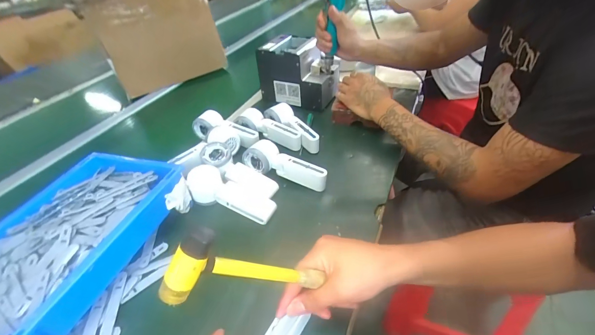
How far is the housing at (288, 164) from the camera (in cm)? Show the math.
Edge pixels: (247, 148), (325, 187)
Actual span ≈ 16.6 cm
Span in the image = sqrt((325 - 247)^2 + (187 - 148)^2) = 87 px
Focal length ≈ 290 px
Depth = focal length * actual span / span in the image = 290 * 16.6 / 87 = 55.3 cm
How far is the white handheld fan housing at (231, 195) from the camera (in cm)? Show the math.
Edge pixels: (187, 174), (268, 221)
Actual span ≈ 16.4 cm
Span in the image = sqrt((268 - 187)^2 + (221 - 174)^2) = 94 px
Depth = focal length * actual span / span in the image = 290 * 16.4 / 94 = 50.6 cm
